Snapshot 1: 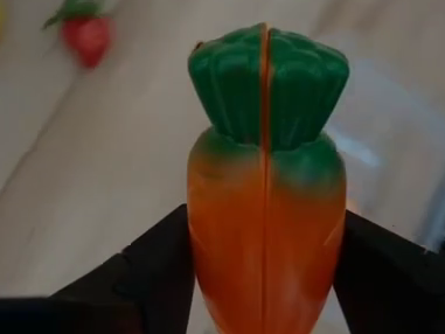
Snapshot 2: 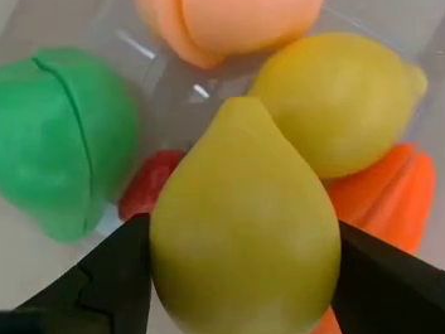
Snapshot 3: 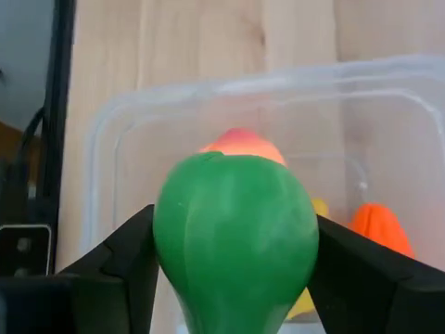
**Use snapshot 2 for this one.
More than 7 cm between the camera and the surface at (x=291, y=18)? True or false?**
True

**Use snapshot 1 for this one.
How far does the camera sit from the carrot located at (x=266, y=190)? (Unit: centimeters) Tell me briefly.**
Estimated at 8.1 cm.

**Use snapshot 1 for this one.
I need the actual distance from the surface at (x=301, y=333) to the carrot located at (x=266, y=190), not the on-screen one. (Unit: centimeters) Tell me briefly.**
About 4.0 cm apart.

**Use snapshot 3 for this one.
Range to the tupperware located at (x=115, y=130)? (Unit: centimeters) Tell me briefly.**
Roughly 20.9 cm.

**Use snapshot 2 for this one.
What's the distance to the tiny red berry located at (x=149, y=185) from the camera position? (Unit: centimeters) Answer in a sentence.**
The tiny red berry located at (x=149, y=185) sits about 11.7 cm away.

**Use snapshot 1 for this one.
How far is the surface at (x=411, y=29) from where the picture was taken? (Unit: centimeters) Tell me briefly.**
36.3 cm.

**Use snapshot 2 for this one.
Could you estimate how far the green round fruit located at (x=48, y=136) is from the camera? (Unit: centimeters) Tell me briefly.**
Estimated at 10.1 cm.

